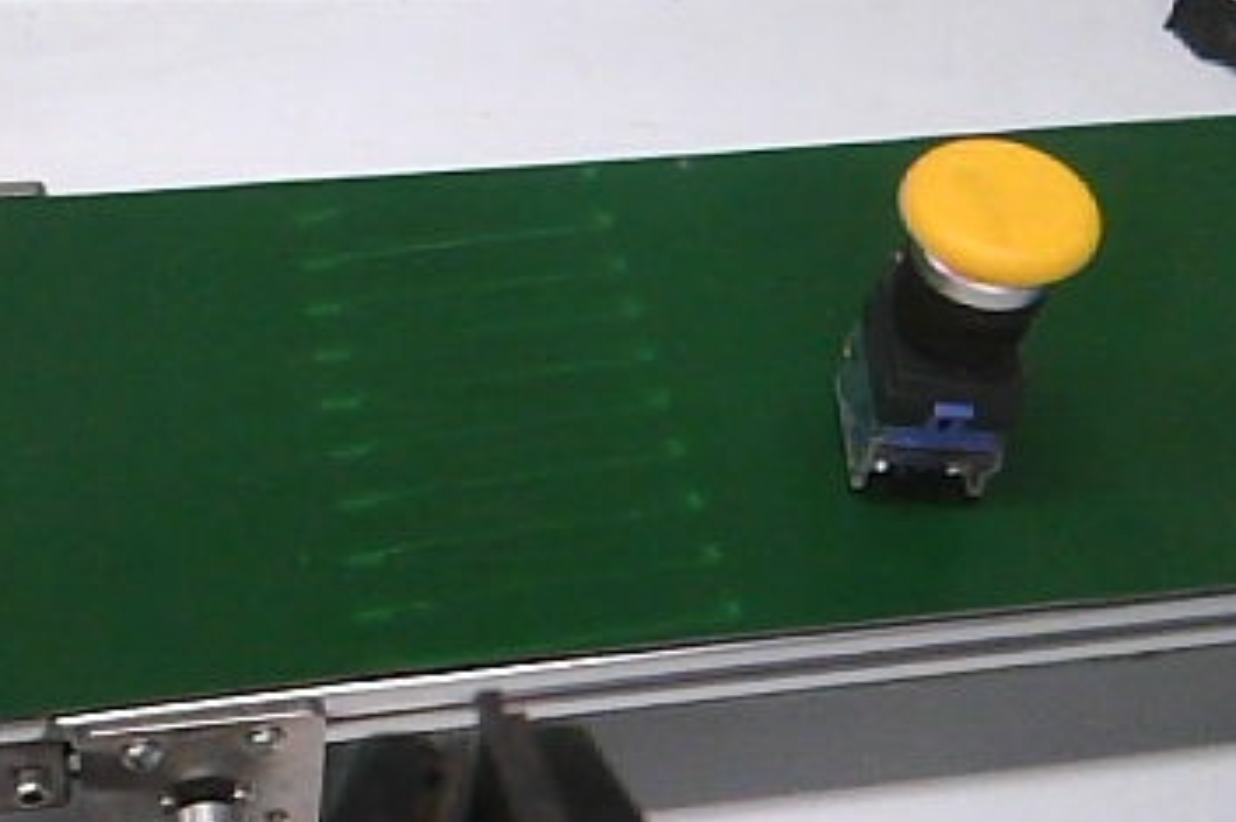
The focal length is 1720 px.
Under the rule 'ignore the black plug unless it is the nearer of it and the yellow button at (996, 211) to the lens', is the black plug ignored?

yes

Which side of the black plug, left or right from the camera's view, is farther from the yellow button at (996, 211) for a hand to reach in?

right

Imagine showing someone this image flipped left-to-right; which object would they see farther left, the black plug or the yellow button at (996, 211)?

the black plug

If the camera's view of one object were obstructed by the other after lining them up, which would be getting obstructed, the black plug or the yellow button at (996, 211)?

the black plug

